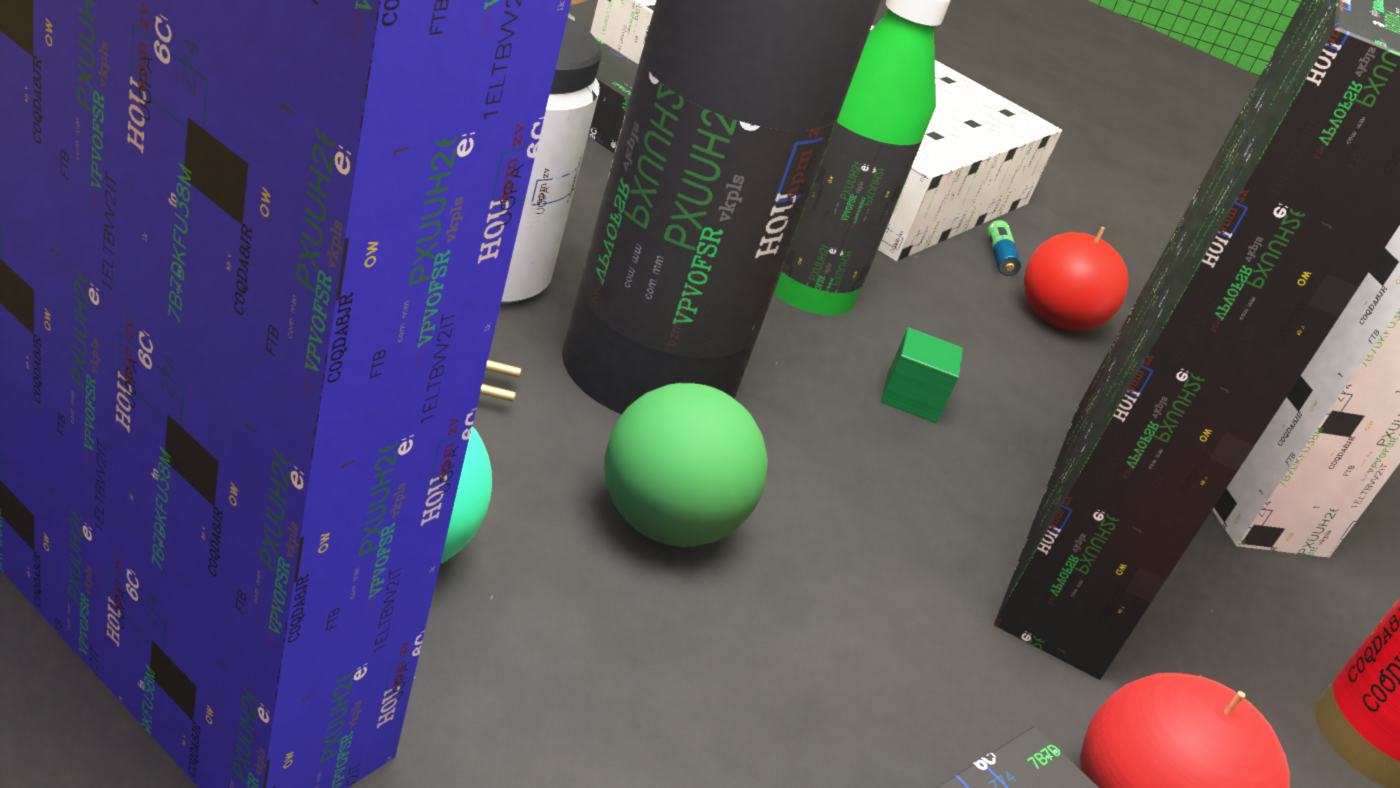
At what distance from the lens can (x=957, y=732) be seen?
20.39 inches

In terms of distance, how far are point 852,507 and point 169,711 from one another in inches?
12.38

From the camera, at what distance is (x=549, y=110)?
1.975 ft

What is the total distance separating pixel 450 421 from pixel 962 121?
61.5 centimetres

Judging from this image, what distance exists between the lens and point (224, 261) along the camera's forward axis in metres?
0.310

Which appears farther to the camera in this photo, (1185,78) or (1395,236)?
(1185,78)

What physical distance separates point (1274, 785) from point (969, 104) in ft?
1.850

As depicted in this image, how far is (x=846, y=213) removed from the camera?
0.713 m

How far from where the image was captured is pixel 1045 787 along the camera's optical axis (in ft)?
1.468

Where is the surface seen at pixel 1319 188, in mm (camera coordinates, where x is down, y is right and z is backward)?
(-68, 206, -446)

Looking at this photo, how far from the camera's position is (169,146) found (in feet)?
1.015

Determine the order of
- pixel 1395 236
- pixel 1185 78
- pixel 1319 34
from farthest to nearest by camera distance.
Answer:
pixel 1185 78
pixel 1395 236
pixel 1319 34

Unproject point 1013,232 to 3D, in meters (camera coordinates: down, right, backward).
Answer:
(-0.110, 0.214, -0.915)

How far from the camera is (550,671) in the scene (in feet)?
1.592

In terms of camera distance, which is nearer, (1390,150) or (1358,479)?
(1390,150)

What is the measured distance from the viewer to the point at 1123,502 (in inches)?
20.65

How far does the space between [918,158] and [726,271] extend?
0.913 feet

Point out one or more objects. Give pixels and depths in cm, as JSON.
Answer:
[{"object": "ball", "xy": [685, 464], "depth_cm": 51.6}, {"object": "bottle", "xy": [865, 161], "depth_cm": 69.6}]
